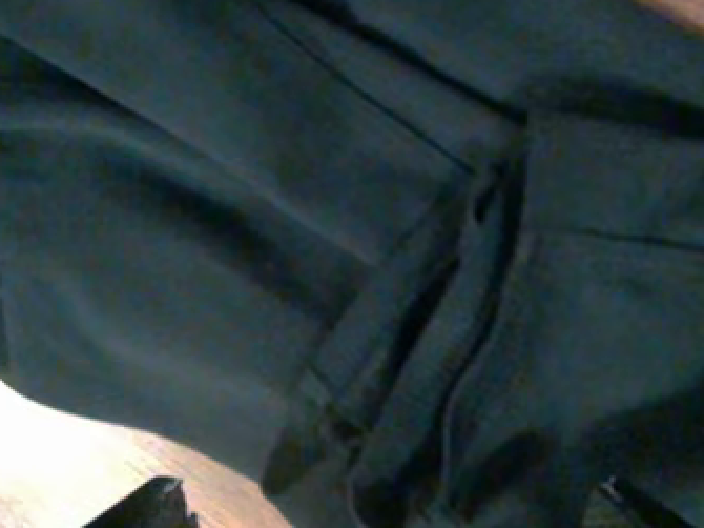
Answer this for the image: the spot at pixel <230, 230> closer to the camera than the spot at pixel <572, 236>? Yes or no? no
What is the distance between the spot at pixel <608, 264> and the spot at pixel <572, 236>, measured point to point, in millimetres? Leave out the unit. 12
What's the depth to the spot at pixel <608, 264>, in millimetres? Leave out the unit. 184
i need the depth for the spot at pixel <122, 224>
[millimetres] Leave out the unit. 227
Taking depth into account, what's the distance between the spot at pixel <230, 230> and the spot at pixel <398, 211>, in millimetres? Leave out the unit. 56
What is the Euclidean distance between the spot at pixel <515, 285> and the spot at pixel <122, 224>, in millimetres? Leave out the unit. 128
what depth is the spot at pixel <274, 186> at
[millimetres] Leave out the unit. 209
